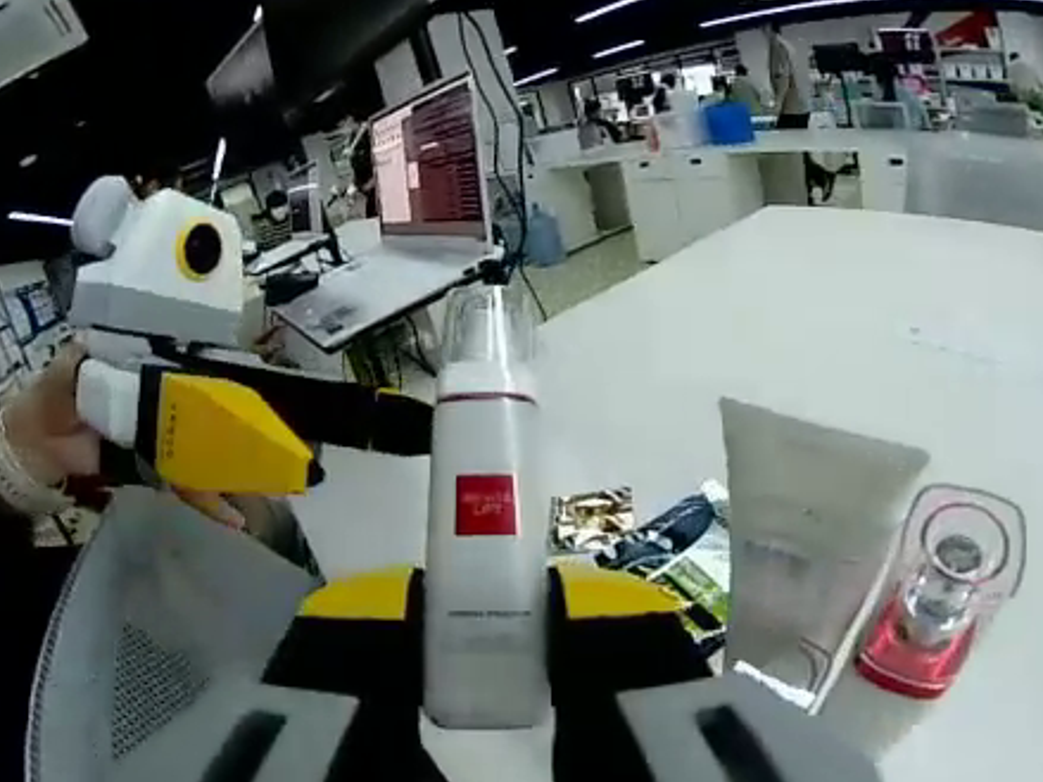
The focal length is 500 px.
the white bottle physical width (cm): 2.6
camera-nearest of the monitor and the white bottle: white bottle
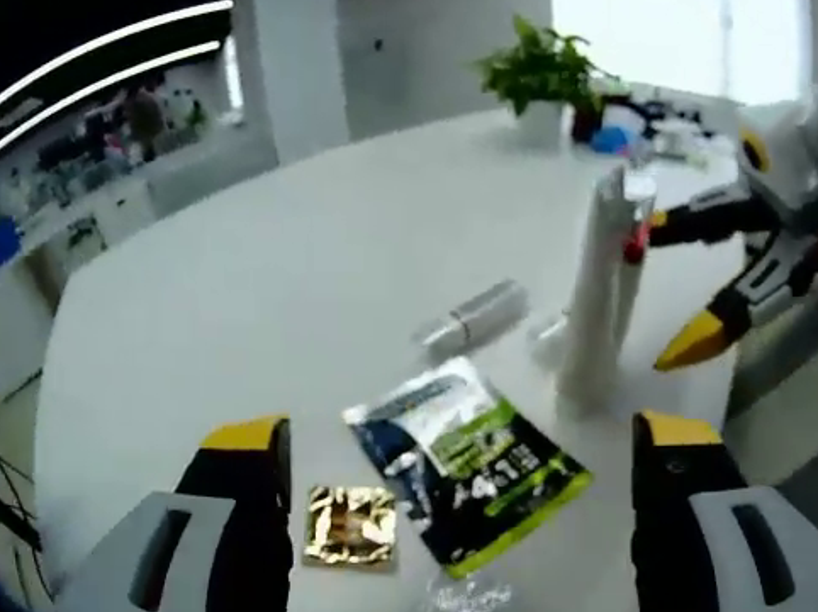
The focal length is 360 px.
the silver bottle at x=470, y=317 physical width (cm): 4.6
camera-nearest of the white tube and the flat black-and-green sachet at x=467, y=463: white tube
